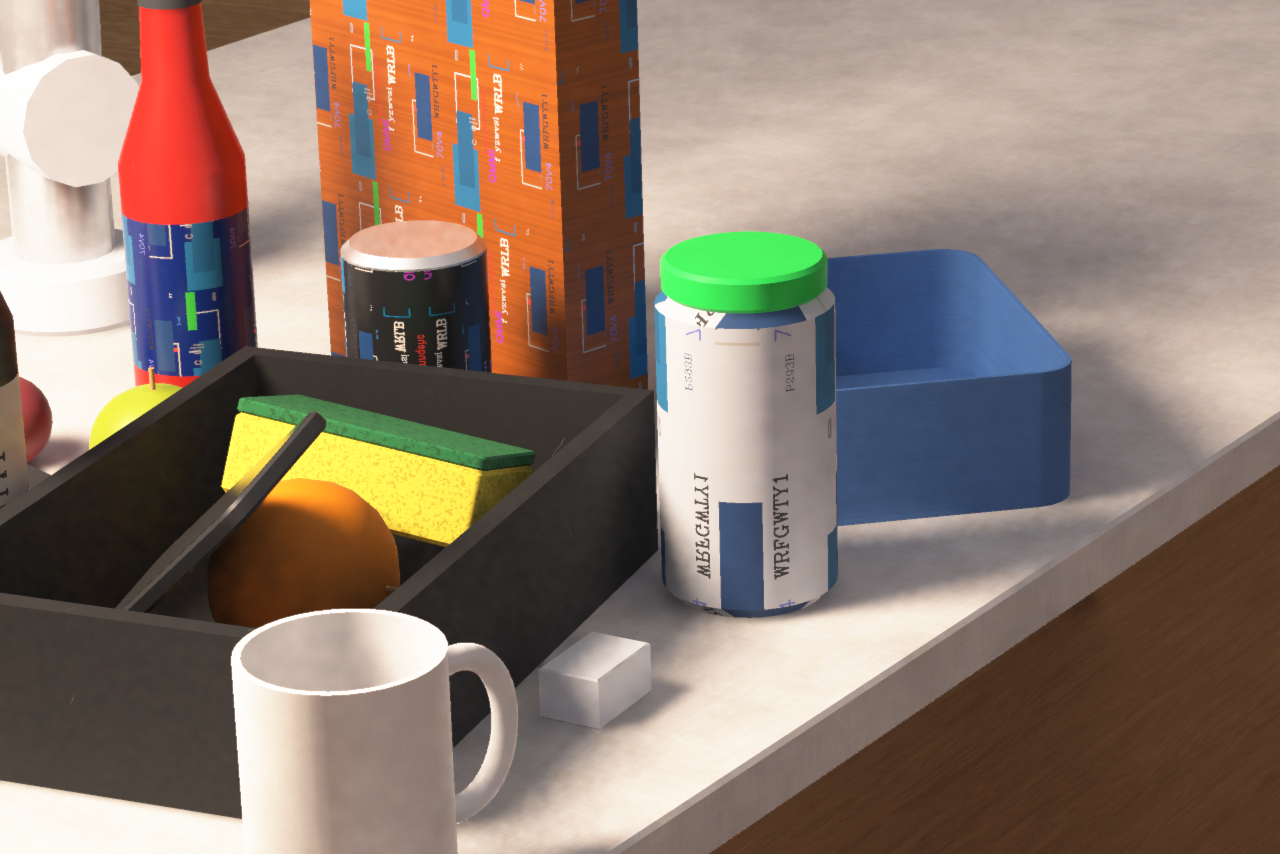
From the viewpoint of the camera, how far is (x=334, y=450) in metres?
1.536

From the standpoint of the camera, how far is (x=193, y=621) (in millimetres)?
1386

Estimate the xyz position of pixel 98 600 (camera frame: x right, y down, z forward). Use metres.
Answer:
(-0.229, 0.073, 1.565)

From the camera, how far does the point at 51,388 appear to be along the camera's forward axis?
187.1cm

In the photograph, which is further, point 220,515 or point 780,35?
point 780,35

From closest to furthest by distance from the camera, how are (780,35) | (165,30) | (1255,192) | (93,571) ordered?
(93,571), (165,30), (1255,192), (780,35)

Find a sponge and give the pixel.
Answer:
(385, 463)

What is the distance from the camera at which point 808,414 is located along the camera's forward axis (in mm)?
1542

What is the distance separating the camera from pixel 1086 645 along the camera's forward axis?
12.177ft

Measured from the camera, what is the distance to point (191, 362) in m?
1.754

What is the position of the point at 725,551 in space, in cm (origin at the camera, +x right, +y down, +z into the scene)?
(3.6, 5.2, 155.4)

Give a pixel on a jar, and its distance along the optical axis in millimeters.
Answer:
[747, 423], 1533 millimeters

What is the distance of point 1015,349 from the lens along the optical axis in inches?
69.37

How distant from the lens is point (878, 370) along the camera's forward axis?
1849 millimetres

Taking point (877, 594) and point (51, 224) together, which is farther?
point (51, 224)

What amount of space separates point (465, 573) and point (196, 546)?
0.353ft

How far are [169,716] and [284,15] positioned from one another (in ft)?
14.684

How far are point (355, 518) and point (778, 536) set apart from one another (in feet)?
0.606

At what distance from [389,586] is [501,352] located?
0.305 meters
